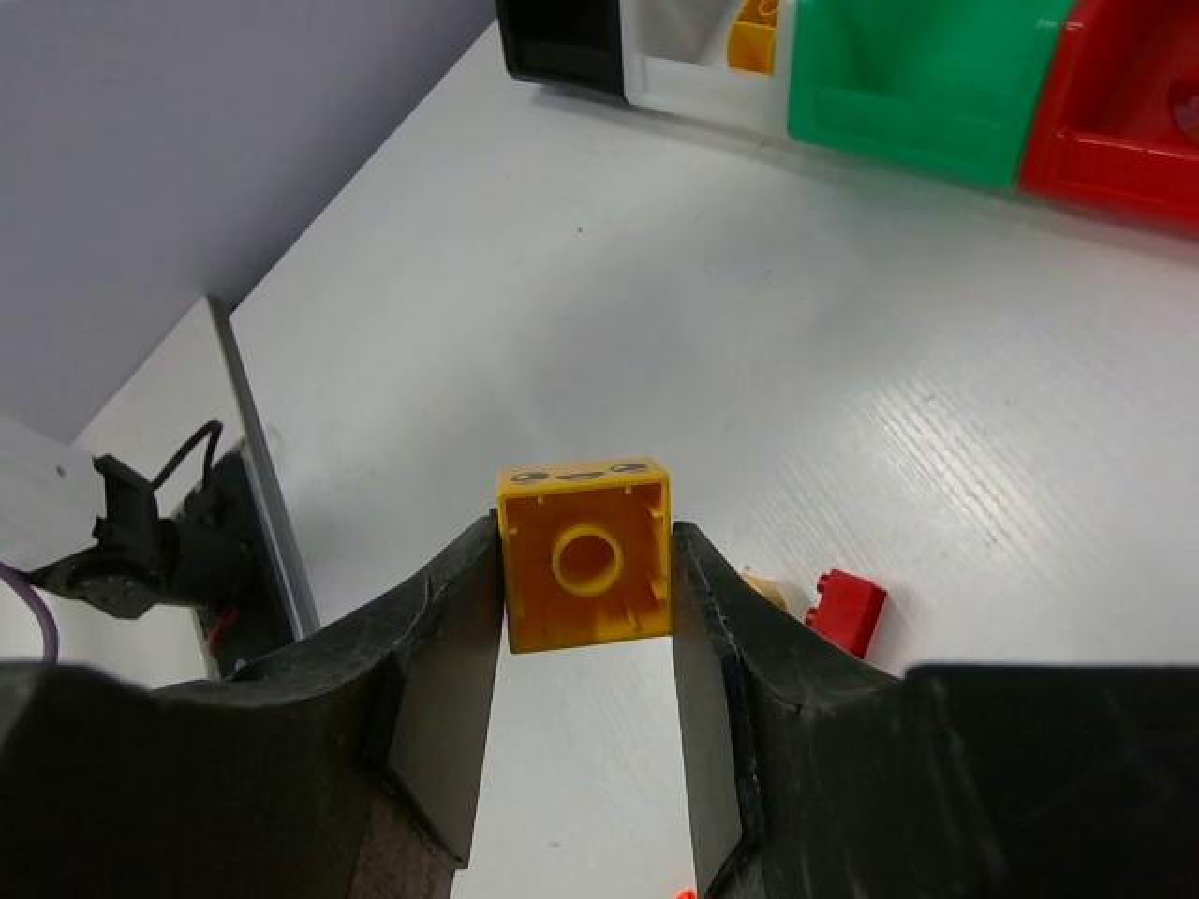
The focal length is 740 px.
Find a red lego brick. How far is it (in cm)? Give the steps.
Pixel: (847, 613)
Edges: (820, 603), (876, 624)
Apparent span = sqrt((876 - 820)**2 + (624 - 603)**2) = 60 px
Real span ~ 2.7 cm
Distance from the camera = focal length * real span / apparent span = 740 * 2.7 / 60 = 33.3 cm
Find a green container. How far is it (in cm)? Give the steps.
Pixel: (913, 83)
Edges: (794, 72), (1038, 93)
Apparent span = sqrt((1038 - 794)**2 + (93 - 72)**2) = 245 px
Real span ~ 11.8 cm
Distance from the camera = focal length * real span / apparent span = 740 * 11.8 / 245 = 35.6 cm
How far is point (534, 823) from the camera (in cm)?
39.7
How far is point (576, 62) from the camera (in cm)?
48.1
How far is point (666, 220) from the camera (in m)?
0.461
